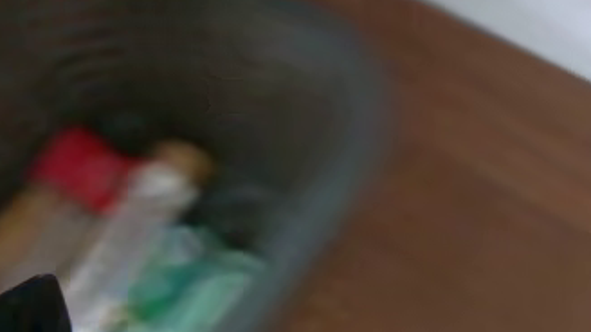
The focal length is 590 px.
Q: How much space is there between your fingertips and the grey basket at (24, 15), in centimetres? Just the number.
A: 39.0
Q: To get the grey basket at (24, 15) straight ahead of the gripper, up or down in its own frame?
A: down
